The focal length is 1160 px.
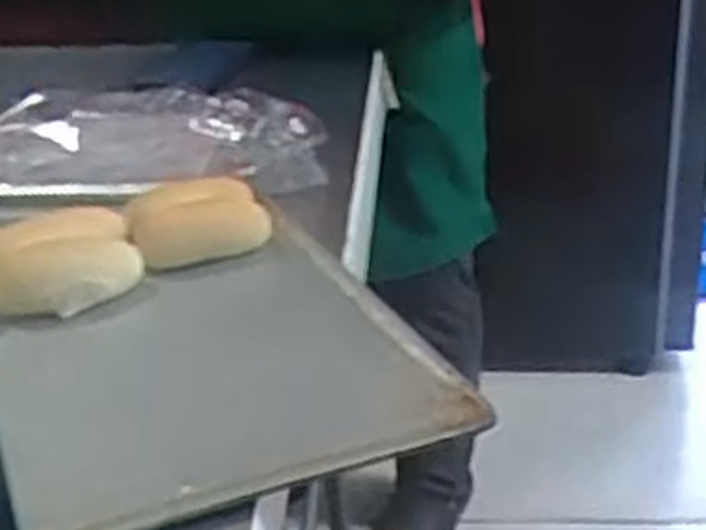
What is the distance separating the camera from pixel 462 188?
1.212 meters

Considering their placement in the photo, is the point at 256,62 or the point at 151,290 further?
the point at 256,62

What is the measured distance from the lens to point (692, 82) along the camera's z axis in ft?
5.951

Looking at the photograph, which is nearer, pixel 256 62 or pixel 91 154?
pixel 91 154

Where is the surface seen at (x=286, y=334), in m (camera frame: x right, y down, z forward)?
(-0.040, 0.042, 0.711)

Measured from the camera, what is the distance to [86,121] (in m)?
0.905

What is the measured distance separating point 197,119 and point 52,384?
281 millimetres

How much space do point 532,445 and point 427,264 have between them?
20.63 inches

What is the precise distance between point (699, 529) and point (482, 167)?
0.636 meters

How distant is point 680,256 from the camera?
2057 mm

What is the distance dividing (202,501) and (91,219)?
247 millimetres

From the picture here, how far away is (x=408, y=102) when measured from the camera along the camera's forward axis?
1106 millimetres

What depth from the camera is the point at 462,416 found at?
557 mm

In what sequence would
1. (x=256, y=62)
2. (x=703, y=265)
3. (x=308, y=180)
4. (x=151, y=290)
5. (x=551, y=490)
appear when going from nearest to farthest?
(x=151, y=290) < (x=308, y=180) < (x=256, y=62) < (x=551, y=490) < (x=703, y=265)

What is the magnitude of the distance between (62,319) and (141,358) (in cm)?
5.1

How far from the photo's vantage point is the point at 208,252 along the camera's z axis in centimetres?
71.1

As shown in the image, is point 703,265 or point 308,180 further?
point 703,265

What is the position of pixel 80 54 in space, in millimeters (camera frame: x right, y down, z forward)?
(-275, -213, 1185)

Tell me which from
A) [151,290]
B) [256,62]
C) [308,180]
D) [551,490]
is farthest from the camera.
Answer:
[551,490]

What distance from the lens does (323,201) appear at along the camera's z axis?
2.705ft

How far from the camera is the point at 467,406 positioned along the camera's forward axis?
0.561 metres

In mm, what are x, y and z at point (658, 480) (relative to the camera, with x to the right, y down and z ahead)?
(424, 299, 1599)

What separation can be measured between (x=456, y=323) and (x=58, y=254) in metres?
0.814
